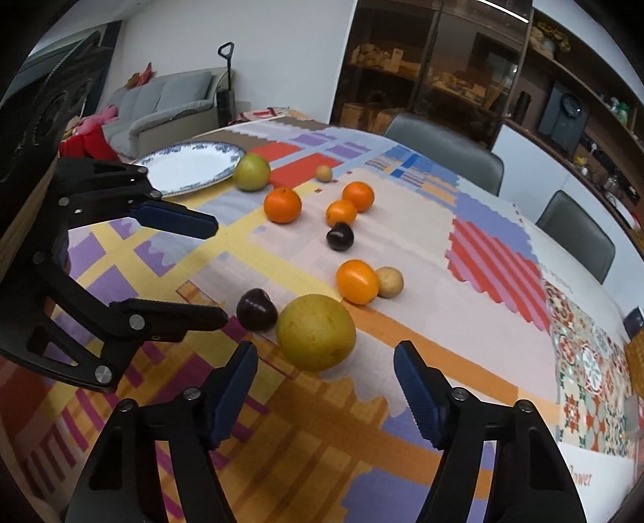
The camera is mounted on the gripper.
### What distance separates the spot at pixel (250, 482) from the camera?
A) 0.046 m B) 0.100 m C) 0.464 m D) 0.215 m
B)

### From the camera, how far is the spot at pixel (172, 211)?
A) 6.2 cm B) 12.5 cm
B)

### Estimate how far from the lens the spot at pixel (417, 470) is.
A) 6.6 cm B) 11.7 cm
B)

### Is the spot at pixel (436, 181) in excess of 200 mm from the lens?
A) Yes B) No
A)

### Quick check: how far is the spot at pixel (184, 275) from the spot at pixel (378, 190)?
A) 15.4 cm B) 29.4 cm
B)

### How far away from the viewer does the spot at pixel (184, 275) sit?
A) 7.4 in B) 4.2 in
A)

